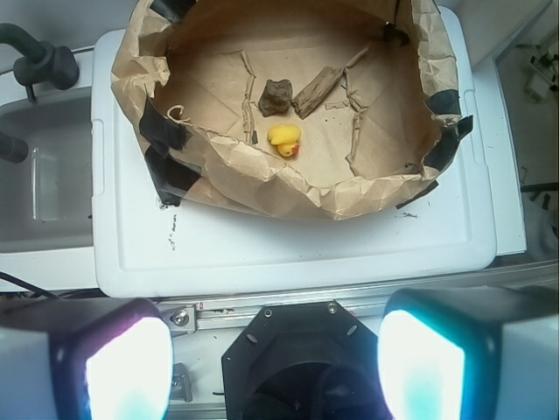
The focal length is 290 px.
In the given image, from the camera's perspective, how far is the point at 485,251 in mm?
282

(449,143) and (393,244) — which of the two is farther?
(393,244)

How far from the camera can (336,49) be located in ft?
1.003

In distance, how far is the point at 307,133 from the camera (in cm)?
30.2

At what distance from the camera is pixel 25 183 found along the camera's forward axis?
12.27 inches

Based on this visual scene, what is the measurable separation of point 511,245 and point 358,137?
0.197 meters

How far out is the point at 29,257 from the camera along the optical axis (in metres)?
0.304

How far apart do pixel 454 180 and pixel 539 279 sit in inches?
5.68

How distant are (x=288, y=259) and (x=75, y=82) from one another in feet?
1.035

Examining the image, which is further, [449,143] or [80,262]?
[80,262]

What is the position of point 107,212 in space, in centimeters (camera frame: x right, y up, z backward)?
(-16.8, 0.2, -29.9)

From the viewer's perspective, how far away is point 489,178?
290mm

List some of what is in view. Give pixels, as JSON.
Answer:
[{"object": "black base plate", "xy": [297, 350]}]

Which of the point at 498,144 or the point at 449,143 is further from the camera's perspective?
the point at 498,144

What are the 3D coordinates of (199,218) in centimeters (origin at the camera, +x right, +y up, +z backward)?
(-6.8, -0.4, -29.7)

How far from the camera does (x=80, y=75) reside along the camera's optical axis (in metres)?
0.318

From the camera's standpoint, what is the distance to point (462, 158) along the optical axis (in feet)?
0.957

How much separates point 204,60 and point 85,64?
0.145m
